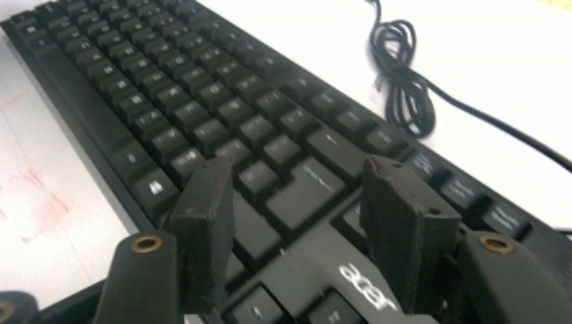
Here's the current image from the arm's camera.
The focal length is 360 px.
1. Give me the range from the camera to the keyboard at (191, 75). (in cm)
Approx. 20.6cm
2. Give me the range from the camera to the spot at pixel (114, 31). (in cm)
Approx. 24.0cm
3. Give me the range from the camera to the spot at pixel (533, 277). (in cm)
Approx. 6.1cm
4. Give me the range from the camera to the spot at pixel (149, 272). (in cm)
Approx. 6.1cm
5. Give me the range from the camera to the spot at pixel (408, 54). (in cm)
Approx. 24.2cm
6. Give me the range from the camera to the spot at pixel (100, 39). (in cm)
Approx. 23.3cm
